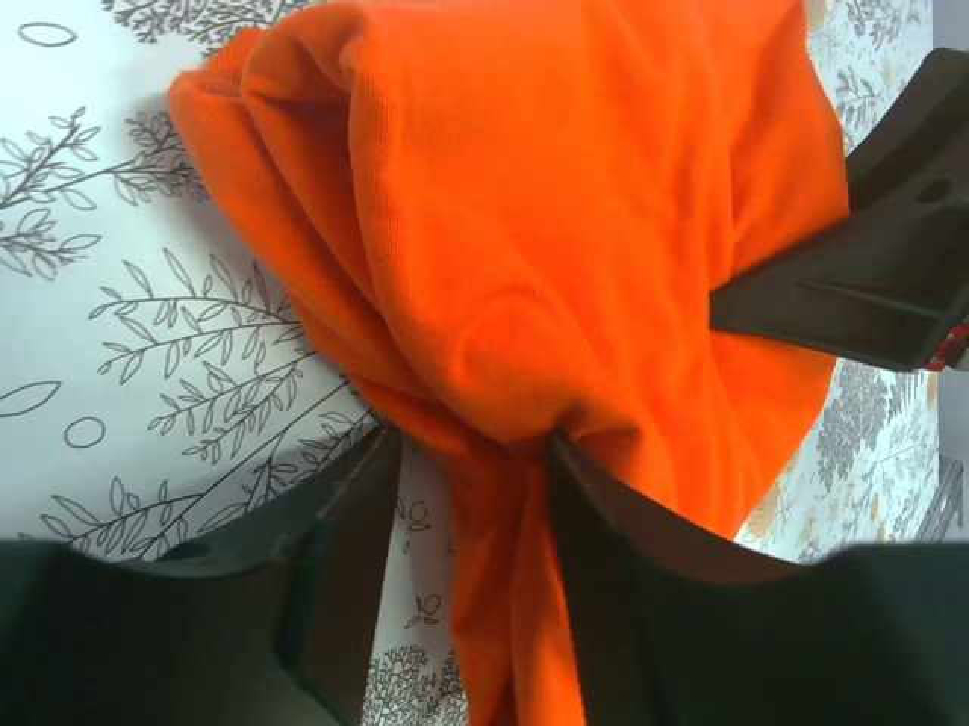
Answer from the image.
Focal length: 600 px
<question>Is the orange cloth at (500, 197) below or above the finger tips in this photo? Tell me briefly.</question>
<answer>In the photo, the orange cloth at (500, 197) is above the finger tips.</answer>
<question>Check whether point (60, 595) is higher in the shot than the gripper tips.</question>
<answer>No.</answer>
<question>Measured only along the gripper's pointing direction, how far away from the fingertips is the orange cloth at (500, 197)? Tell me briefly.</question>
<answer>3.4 cm.</answer>
